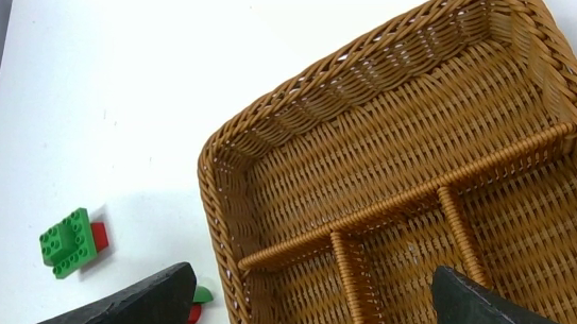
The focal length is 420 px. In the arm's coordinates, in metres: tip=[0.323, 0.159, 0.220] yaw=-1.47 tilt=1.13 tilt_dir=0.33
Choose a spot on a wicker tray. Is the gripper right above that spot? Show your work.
Wicker tray: pixel (453, 139)
Spot straight below the gripper: (436, 292)
Error right in the image ≈ 0.021 m
Error up in the image ≈ 0.118 m
Image right, in the arm's axes = (cos(yaw), sin(yaw)) = (cos(-1.47), sin(-1.47)) = (0.101, -0.995)
Image up, in the arm's axes = (-sin(yaw), cos(yaw)) = (0.995, 0.101)
Move = error right × image right + error up × image up = 0.021 × (0.101, -0.995) + 0.118 × (0.995, 0.101) = (0.120, -0.009) m
Target = tip + move = (0.323, 0.159) + (0.120, -0.009) = (0.443, 0.150) m
Length of the move = √(0.120² + (-0.009)²) = 0.120 m
Lined up (within 0.02 m)? 0.120 ≥ 0.02, so no
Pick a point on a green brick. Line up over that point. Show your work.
Green brick: pixel (68, 246)
Spot straight below the gripper: (436, 292)
Error right in the image ≈ -0.399 m
Error up in the image ≈ 0.056 m
Image right, in the arm's axes = (cos(yaw), sin(yaw)) = (cos(-1.47), sin(-1.47)) = (0.101, -0.995)
Image up, in the arm's axes = (-sin(yaw), cos(yaw)) = (0.995, 0.101)
Move = error right × image right + error up × image up = -0.399 × (0.101, -0.995) + 0.056 × (0.995, 0.101) = (0.015, 0.403) m
Target = tip + move = (0.323, 0.159) + (0.015, 0.403) = (0.338, 0.562) m
Length of the move = √(0.015² + 0.403²) = 0.403 m
Lined up before the move (within 0.02 m)? 0.403 ≥ 0.02, so no
